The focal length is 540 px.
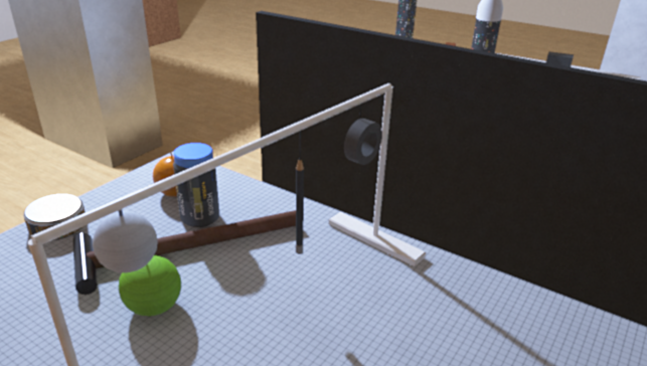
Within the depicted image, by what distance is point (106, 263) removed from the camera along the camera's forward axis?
17.34 inches

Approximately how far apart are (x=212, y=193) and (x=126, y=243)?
1.277 feet

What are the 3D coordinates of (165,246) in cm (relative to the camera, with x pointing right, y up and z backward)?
(-22.5, -9.1, -76.5)

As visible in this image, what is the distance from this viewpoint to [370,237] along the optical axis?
0.810 metres

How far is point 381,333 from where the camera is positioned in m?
0.656

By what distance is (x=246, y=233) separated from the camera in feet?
2.655

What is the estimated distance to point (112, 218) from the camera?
44.4cm

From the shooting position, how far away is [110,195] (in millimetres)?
918

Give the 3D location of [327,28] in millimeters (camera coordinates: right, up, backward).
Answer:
(8, 306, -1085)

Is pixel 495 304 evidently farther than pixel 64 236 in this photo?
No

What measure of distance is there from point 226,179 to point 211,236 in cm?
20.7

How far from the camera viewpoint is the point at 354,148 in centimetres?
65.9

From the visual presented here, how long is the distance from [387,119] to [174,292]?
35.1 centimetres

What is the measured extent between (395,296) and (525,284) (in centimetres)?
18.4

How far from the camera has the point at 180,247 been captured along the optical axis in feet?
2.542
